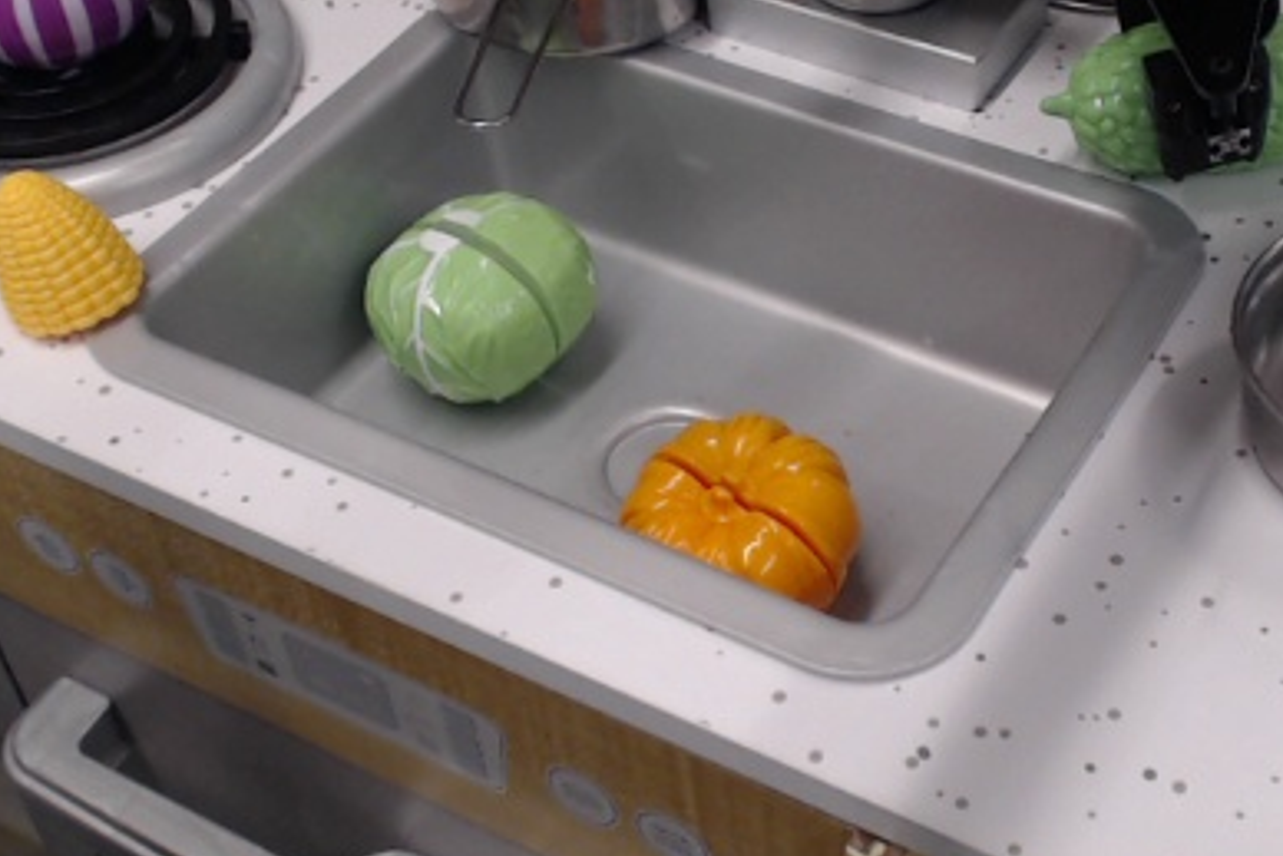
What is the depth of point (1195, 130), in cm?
50.2
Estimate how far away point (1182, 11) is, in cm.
48.0
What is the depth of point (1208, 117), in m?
0.486
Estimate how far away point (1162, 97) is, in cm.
49.0
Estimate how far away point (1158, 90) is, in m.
0.491
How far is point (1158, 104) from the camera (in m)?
0.493
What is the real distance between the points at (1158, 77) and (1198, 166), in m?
0.047
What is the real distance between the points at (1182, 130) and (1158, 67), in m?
0.018
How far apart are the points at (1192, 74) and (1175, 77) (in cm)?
0.5
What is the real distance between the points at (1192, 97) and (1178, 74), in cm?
0.7
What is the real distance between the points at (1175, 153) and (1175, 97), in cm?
2.5
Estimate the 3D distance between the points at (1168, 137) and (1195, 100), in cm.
1.5
